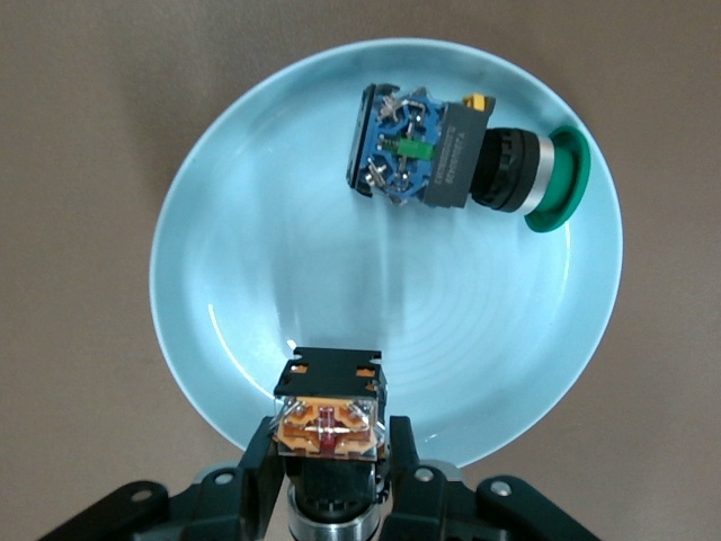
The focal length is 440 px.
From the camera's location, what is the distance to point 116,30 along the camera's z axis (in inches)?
5.60

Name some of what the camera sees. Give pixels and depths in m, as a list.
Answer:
- orange switch (328,420): 0.136 m

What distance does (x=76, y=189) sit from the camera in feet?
0.519

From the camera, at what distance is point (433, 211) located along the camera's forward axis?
177mm

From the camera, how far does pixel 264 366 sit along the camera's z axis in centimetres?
19.2

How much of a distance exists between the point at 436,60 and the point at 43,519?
269 millimetres

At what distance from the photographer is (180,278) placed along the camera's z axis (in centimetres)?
16.5

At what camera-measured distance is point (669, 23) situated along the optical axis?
0.165 m

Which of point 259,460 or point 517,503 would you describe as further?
point 259,460

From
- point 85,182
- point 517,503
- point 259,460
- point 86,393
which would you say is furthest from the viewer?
point 86,393

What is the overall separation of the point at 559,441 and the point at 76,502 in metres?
0.248

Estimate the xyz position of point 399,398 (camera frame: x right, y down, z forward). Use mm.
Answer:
(17, 59, 209)

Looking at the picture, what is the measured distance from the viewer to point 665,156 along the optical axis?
0.185m

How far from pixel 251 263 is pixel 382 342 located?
0.067m

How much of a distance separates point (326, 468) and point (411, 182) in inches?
3.82

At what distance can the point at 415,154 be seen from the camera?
5.51 inches

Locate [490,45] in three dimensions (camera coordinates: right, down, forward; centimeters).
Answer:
(4.7, -8.5, 16.0)

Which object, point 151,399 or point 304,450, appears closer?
point 304,450
